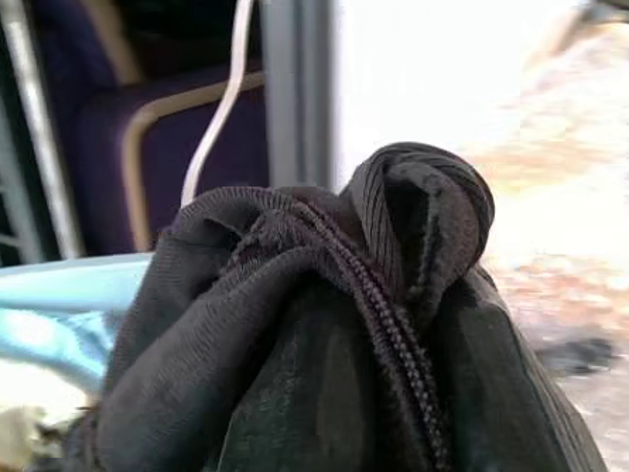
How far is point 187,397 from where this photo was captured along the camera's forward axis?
79 millimetres

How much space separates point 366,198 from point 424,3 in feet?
2.536

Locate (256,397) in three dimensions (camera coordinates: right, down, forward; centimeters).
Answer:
(-0.7, 1.8, 6.5)

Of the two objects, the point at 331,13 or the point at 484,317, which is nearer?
the point at 484,317

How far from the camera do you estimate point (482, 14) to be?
2.438ft

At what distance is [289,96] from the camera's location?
83.4 centimetres

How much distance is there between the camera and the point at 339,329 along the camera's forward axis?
0.068m

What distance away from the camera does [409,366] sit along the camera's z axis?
0.065 metres

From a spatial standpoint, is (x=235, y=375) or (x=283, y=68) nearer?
(x=235, y=375)

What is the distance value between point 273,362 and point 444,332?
2.1cm

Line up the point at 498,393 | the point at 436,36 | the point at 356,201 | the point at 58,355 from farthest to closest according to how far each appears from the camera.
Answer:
the point at 436,36, the point at 58,355, the point at 356,201, the point at 498,393

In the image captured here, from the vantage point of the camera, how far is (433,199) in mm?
78

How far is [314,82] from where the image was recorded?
838mm

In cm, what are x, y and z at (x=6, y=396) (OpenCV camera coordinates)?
(-24.4, 12.7, 46.4)

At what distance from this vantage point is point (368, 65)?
2.779ft

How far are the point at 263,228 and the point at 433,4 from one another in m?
0.766

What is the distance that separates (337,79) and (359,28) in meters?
0.077

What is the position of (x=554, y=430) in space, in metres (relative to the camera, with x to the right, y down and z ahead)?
(0.024, 0.020, 0.057)

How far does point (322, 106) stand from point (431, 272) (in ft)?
2.637

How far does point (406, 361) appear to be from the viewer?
65 mm

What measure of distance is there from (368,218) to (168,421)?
1.59 inches

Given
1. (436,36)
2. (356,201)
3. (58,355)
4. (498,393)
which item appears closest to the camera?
(498,393)

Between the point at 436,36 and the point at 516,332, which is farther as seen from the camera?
the point at 436,36
